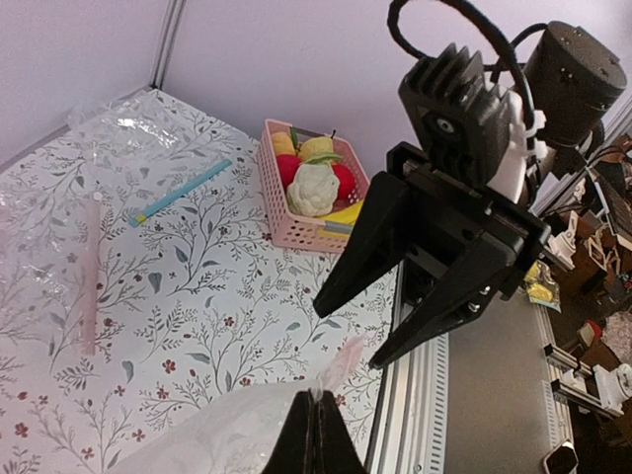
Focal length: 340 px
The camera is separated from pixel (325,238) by 56.3cm.
